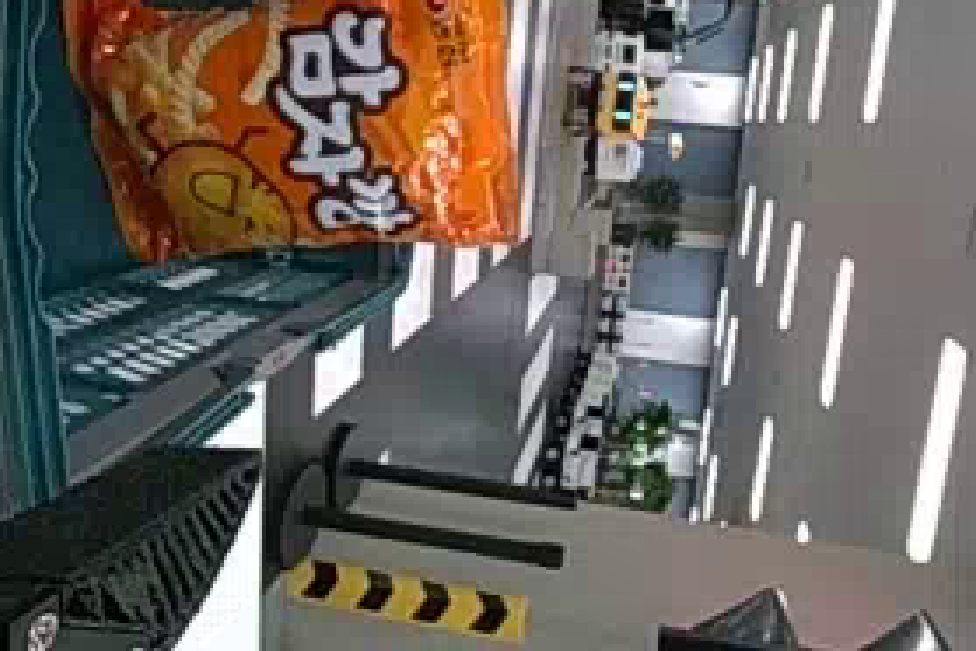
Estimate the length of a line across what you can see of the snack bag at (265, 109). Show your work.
True span ~ 21.6 cm
Edges: (93, 128), (500, 85)
Apparent span = sqrt((500 - 93)**2 + (128 - 85)**2) = 409 px
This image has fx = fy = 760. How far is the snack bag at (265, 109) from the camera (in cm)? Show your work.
Distance = focal length * true span / apparent span = 760 * 21.6 / 409 = 40.1 cm
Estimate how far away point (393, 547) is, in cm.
259.3
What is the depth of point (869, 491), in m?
5.00
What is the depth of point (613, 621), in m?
2.39
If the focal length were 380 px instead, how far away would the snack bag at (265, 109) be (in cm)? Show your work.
Distance = focal length * true span / apparent span = 380 * 21.6 / 409 = 20.1 cm
